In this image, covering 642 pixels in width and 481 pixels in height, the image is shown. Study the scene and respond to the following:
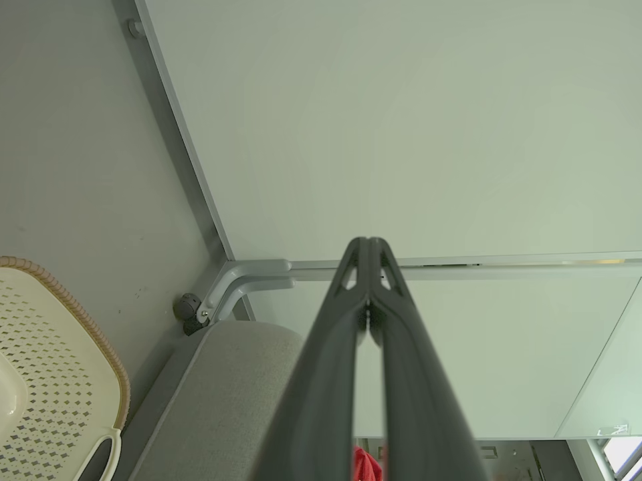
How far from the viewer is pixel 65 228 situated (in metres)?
0.564

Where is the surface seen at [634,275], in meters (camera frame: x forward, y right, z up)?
(0.806, 0.866, -0.100)

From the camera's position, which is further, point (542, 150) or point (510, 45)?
point (542, 150)

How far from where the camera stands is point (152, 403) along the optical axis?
2.116ft

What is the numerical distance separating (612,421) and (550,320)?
0.806 m

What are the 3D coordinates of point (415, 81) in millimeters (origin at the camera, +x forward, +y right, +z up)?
(620, 186, 314)

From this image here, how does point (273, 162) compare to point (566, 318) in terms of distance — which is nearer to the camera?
point (273, 162)

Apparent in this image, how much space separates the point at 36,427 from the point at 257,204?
0.557 meters

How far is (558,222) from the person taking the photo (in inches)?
29.48

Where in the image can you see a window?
(619, 450)

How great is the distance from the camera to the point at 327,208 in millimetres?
823

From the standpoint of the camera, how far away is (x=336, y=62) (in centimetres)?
62.4

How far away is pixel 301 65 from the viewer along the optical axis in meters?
0.637

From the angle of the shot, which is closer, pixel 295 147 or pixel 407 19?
pixel 407 19

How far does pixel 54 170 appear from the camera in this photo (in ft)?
1.783

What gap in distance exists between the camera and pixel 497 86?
1.960 ft

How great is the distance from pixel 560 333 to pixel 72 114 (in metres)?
1.345

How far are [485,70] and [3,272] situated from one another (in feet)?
2.496
